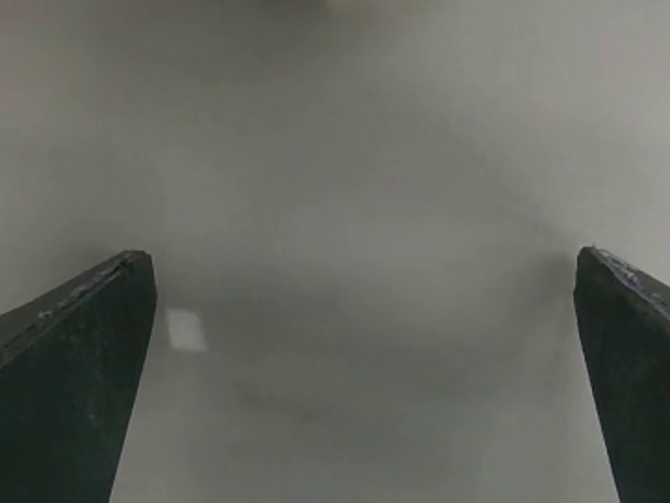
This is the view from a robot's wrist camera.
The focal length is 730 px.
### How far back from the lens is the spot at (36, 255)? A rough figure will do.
16 centimetres, roughly.

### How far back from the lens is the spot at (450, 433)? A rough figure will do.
16 centimetres, roughly.

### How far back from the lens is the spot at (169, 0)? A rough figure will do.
15 centimetres, roughly.

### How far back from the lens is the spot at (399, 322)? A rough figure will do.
16 centimetres, roughly.

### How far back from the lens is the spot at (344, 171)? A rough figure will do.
16 centimetres, roughly.

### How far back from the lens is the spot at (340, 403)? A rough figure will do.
16 centimetres, roughly.

